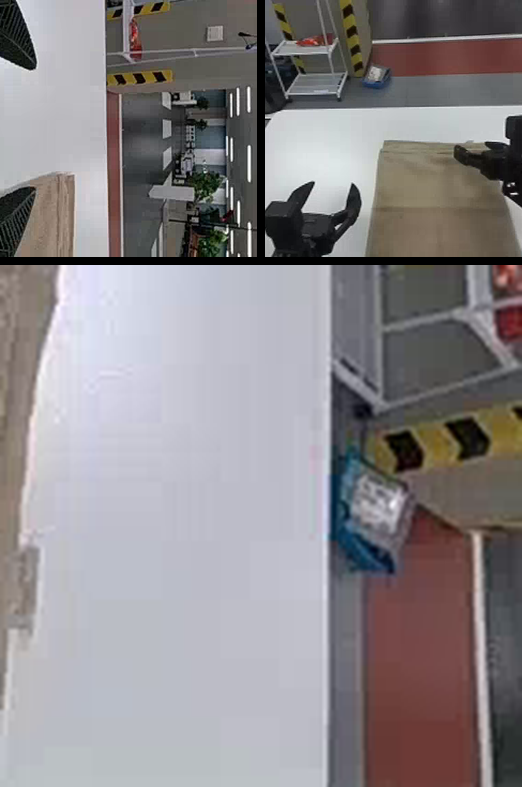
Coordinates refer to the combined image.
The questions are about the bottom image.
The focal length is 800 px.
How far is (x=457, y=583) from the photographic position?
2749 mm

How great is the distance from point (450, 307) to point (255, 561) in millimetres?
2027

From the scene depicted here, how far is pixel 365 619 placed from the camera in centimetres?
214.9

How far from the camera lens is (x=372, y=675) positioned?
2.132 metres

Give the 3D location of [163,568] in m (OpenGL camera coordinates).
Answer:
(-0.036, -0.016, -0.300)

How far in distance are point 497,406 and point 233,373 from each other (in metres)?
1.816

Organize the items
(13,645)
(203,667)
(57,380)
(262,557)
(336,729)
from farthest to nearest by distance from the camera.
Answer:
(336,729), (262,557), (203,667), (57,380), (13,645)

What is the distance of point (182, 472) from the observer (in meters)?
0.316

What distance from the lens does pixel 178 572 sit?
1.007 feet

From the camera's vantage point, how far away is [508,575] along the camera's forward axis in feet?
10.653

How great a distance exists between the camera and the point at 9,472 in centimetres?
24.3

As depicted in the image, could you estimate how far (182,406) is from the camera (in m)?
0.321

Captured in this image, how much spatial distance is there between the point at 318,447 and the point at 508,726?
2.854m

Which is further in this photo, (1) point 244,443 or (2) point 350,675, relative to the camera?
(2) point 350,675

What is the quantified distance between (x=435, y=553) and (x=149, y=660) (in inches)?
94.87

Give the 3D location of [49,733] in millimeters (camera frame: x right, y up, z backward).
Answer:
(-64, -63, -249)

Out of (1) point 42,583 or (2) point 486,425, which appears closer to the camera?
(1) point 42,583
